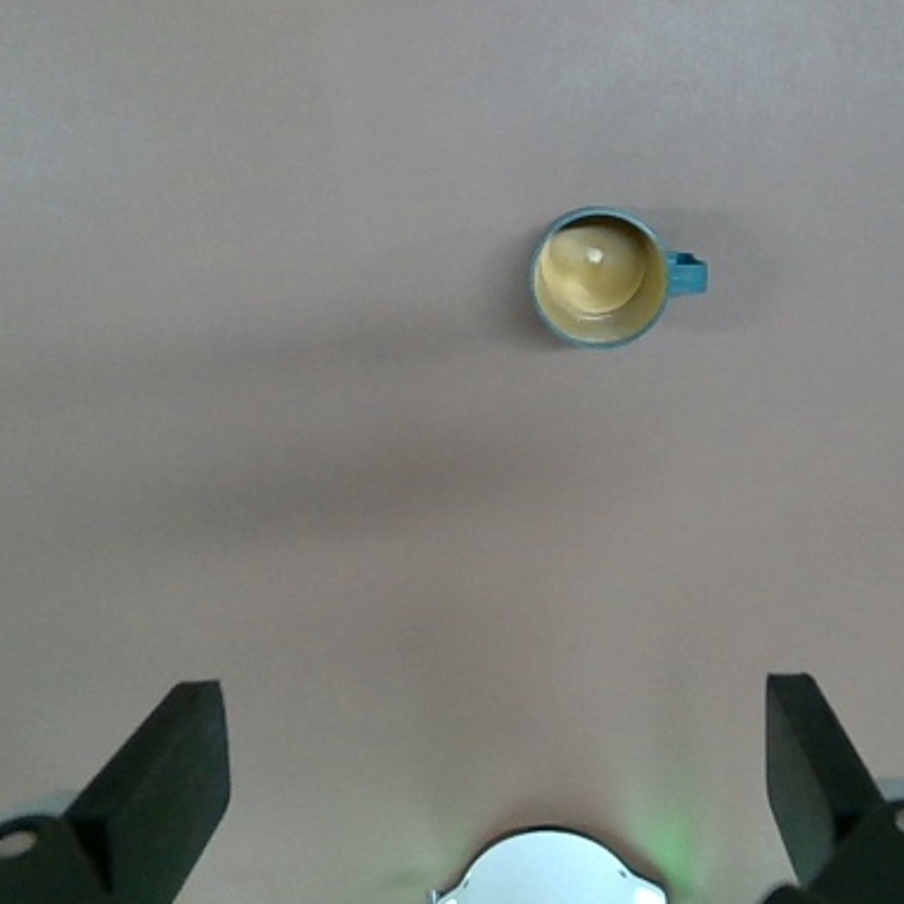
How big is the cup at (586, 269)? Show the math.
Physical span: about 9.7 cm
Opposite edges: (543, 240), (658, 318)
Span in pixels = sqrt((658 - 543)^2 + (318 - 240)^2) = 139 px
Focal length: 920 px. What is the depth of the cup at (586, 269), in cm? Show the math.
Distance = focal length * physical span / span in pixels = 920 * 9.7 / 139 = 64.2 cm
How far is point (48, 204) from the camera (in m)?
0.63
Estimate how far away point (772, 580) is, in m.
0.68
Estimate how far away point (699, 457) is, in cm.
65.7
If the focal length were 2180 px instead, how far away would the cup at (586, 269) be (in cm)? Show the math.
Distance = focal length * physical span / span in pixels = 2180 * 9.7 / 139 = 152.1 cm
